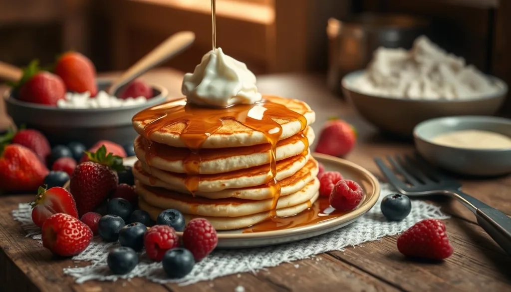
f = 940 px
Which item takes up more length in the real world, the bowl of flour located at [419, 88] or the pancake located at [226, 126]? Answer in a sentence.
bigger is the bowl of flour

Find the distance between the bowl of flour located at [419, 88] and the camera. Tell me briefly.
Estimated at 86.3 cm.

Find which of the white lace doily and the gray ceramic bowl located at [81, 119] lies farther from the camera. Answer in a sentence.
The gray ceramic bowl sits farther back.

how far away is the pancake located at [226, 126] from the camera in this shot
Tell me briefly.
Somewhere near 59.5 cm.

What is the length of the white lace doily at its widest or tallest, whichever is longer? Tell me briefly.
Approximately 25.7 cm.

